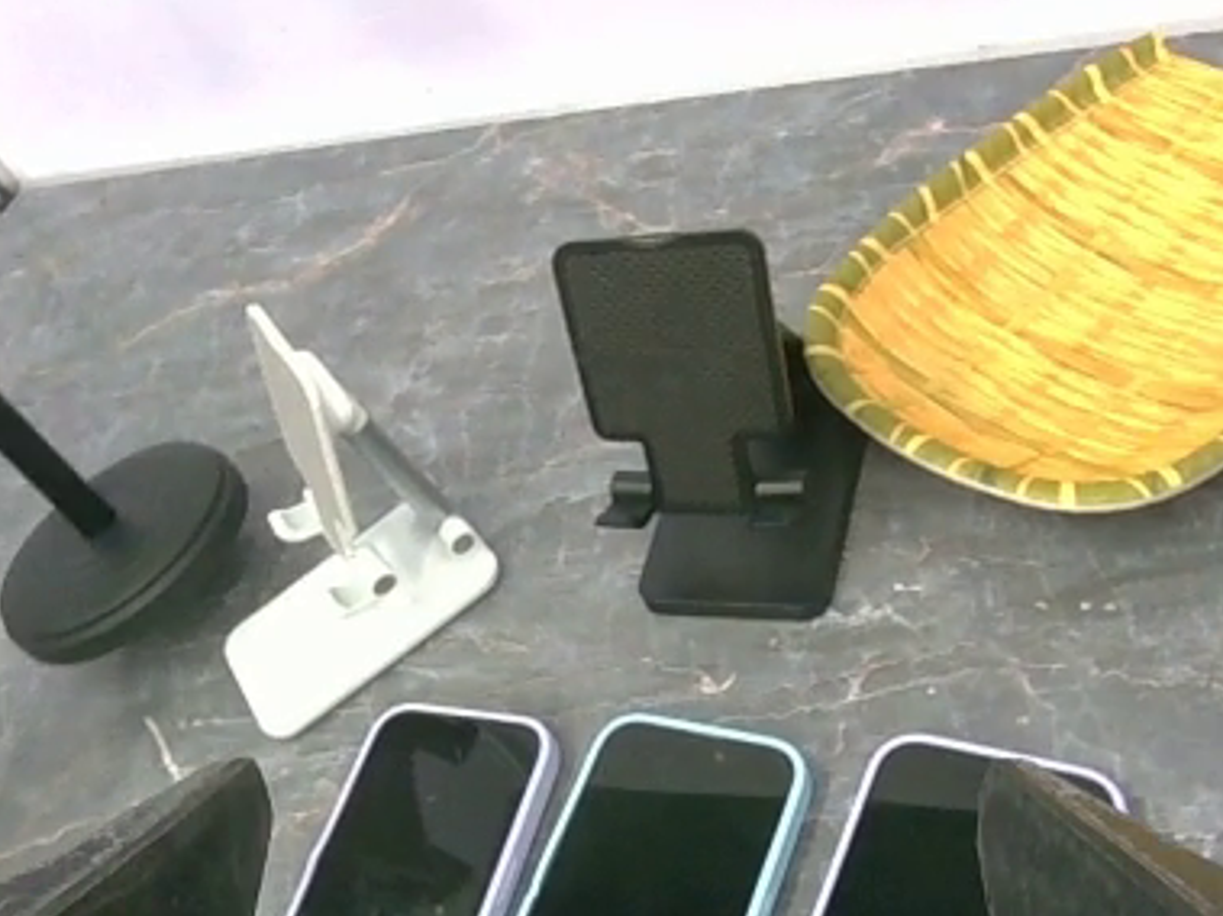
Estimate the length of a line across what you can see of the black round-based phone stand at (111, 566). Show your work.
True span ≈ 10.7 cm
Endpoints: (14, 636), (240, 475)
Span in the image = sqrt((240 - 14)^2 + (636 - 475)^2) = 277 px
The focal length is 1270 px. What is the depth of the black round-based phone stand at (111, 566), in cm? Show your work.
Depth = focal length * true span / span in the image = 1270 * 10.7 / 277 = 49.1 cm
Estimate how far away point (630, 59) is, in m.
0.66
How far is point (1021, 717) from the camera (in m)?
0.38
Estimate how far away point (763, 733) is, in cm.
41.2
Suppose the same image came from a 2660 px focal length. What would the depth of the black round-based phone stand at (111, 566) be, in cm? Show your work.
Depth = focal length * true span / span in the image = 2660 * 10.7 / 277 = 102.8 cm
